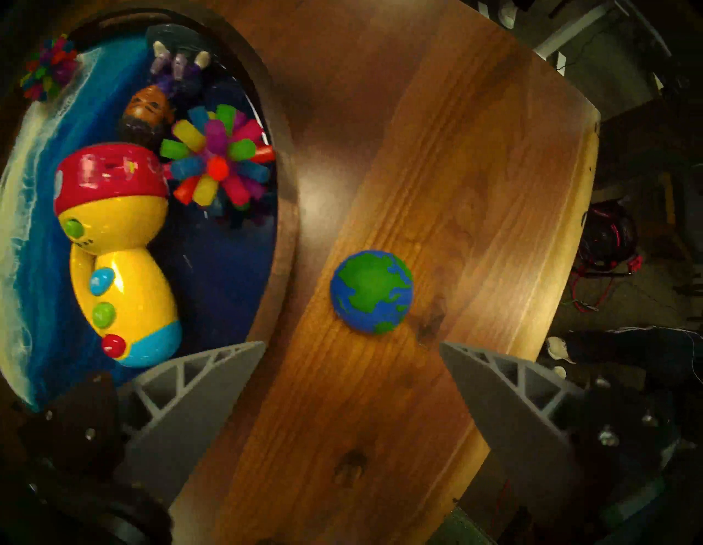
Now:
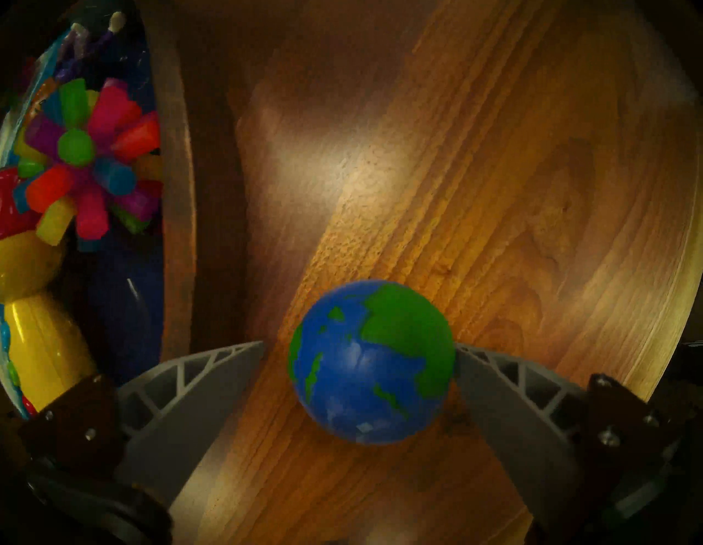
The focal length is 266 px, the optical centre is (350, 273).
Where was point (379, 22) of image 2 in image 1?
[374, 102]
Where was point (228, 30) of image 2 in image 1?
[281, 91]
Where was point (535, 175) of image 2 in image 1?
[455, 190]
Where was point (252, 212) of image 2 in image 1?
[302, 206]
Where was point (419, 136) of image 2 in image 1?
[395, 169]
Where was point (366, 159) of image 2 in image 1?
[368, 179]
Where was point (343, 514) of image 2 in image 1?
[360, 418]
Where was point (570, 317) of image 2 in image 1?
[481, 266]
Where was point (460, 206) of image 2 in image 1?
[417, 206]
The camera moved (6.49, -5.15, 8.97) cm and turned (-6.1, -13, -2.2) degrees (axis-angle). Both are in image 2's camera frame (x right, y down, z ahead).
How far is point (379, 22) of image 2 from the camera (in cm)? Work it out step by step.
Match in image 1: (374, 102)
Lens distortion: too large to triangulate
Depth ≈ 12.1 cm
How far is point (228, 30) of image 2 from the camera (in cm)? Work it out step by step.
Match in image 1: (281, 91)
Lens distortion: too large to triangulate
Depth ≈ 12.5 cm
